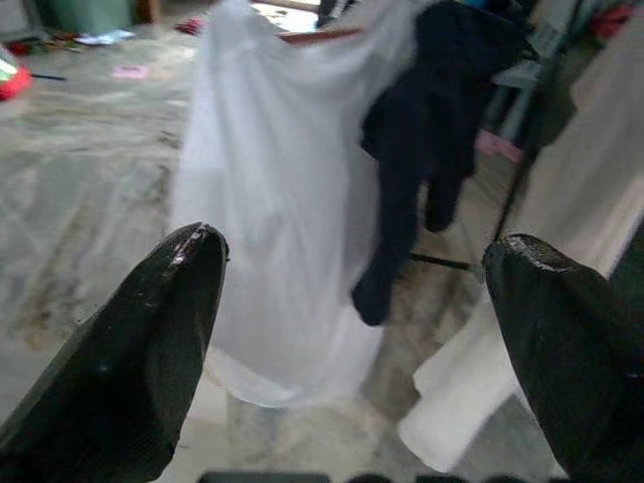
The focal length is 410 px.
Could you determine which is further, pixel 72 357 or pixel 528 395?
pixel 528 395

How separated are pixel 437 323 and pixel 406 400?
0.233 m

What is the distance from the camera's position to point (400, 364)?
0.955 meters

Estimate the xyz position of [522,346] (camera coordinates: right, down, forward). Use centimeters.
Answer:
(4.2, 2.3, 8.4)

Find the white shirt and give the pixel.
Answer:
[272, 202]

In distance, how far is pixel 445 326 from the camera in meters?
1.046

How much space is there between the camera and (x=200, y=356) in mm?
85

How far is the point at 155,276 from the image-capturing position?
7.1 cm

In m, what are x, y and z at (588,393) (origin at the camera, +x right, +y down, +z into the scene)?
(0.043, 0.025, 0.066)

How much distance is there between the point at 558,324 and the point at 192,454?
861 millimetres

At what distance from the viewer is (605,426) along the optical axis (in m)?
0.063

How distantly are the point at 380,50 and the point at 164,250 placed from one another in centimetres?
40.1

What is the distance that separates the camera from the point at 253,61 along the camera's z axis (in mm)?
345

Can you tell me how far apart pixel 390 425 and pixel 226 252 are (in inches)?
34.34

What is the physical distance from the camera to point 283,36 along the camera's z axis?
0.372 m

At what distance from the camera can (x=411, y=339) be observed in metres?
1.006

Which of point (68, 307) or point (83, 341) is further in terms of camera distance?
point (68, 307)

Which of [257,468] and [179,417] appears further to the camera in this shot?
[257,468]
